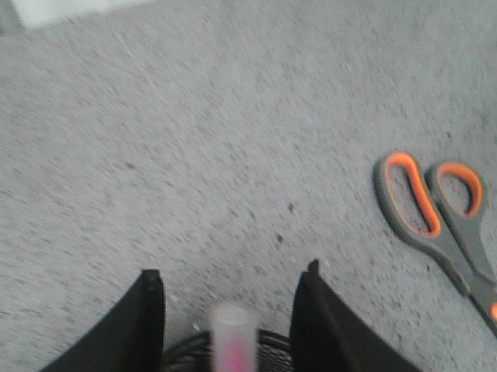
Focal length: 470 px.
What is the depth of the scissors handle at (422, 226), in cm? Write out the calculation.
Actual size ≈ 3.1 cm
Opposite edges: (401, 238), (441, 217)
Size in the image = √((441 - 401)² + (238 - 217)²) = 45 px
Depth = focal length × actual size / size in the image = 470 × 3.1 / 45 = 32.4 cm
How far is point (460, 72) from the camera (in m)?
0.421
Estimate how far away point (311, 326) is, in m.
0.096
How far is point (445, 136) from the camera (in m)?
0.371
